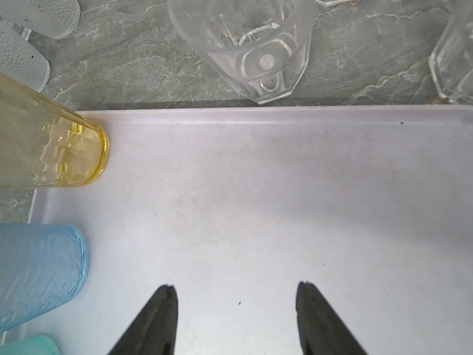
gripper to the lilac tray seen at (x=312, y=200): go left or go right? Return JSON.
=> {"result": "right"}
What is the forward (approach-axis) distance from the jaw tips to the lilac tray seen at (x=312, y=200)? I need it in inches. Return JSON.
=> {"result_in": 3.4}
